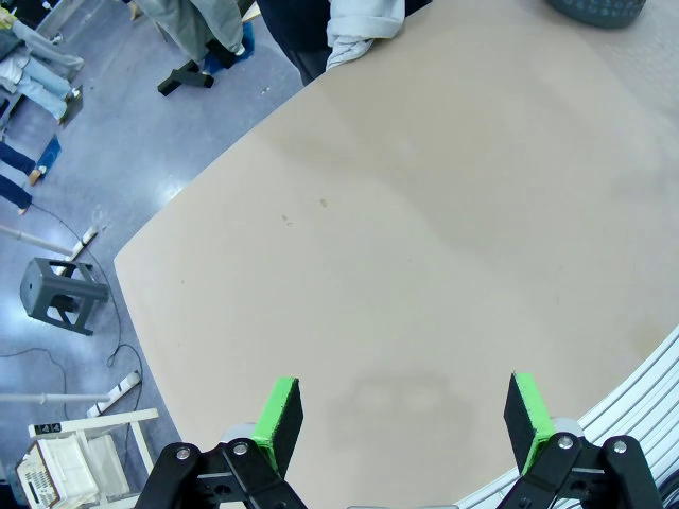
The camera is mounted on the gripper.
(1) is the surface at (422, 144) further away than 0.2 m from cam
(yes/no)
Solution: Yes.
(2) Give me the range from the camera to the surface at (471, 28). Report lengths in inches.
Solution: 19.0 in.
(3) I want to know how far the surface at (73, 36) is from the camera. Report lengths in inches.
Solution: 114.2 in.
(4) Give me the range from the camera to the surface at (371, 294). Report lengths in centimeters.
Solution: 45.1 cm.
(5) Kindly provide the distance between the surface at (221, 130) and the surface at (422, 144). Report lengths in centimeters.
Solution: 152.0 cm.
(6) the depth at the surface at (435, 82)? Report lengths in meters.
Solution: 0.482 m.
